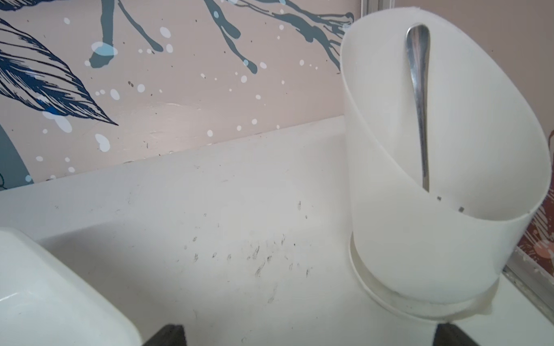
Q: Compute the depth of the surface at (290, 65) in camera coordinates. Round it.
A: 49 centimeters
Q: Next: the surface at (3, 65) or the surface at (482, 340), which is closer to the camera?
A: the surface at (482, 340)
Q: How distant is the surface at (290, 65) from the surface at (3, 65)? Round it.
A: 40 centimeters
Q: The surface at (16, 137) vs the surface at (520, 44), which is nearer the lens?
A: the surface at (520, 44)
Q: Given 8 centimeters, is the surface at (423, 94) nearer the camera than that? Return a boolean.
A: false
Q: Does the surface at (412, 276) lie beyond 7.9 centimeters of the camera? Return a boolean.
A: true
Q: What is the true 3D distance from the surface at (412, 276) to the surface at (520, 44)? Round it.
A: 24 centimeters
